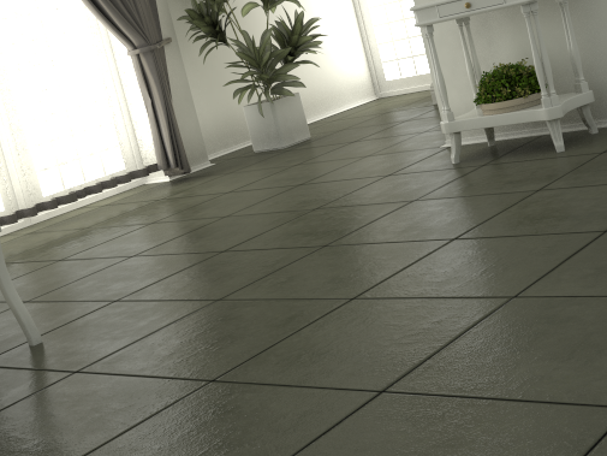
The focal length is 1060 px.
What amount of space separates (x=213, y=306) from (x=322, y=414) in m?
1.29

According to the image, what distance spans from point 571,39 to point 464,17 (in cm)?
53

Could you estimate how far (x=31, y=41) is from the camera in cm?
663

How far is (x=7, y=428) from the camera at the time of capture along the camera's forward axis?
2.93 meters

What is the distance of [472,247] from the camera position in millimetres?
3554

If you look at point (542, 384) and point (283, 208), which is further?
point (283, 208)

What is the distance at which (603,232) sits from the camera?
10.9ft

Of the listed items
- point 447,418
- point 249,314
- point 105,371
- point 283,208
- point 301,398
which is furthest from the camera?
point 283,208

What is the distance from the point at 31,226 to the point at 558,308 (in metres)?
4.82

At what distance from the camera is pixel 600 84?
16.9 ft

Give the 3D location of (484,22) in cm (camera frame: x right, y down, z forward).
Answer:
(95, -108, 546)

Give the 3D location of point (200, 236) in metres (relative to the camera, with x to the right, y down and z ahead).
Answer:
(-0.49, 0.04, 5.04)

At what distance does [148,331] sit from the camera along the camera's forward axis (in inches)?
140

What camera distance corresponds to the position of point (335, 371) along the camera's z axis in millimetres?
2704

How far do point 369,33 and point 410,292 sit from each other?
6642mm

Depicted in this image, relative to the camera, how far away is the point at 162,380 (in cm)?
300

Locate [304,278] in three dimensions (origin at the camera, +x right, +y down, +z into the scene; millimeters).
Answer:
(5, 173, 3725)

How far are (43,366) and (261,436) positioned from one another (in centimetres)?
129

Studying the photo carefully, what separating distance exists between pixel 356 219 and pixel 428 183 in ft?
1.82

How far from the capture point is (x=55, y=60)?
683 cm

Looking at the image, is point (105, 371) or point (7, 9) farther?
point (7, 9)

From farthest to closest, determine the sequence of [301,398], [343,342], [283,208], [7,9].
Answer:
1. [7,9]
2. [283,208]
3. [343,342]
4. [301,398]

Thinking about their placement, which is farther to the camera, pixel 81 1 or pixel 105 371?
pixel 81 1
